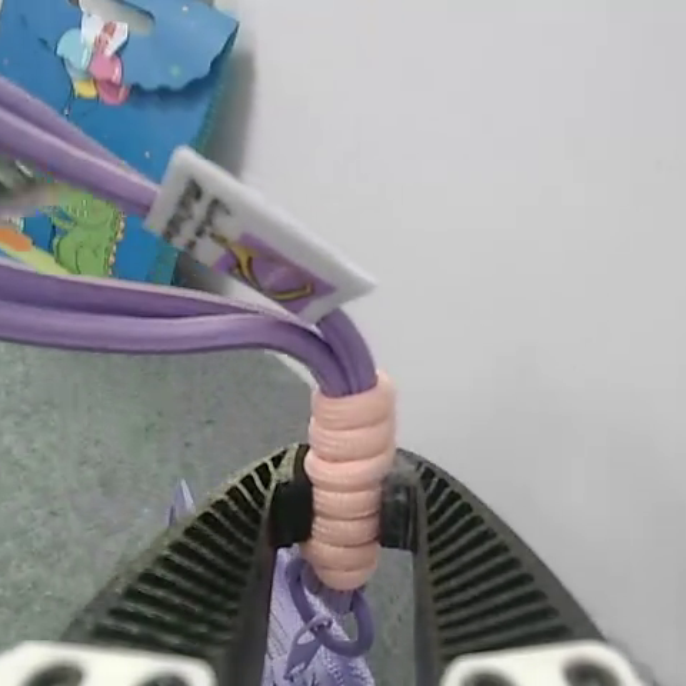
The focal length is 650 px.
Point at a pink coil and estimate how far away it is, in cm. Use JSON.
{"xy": [352, 429], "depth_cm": 11.7}
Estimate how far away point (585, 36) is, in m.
0.339
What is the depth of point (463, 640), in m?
0.082
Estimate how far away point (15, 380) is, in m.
0.456
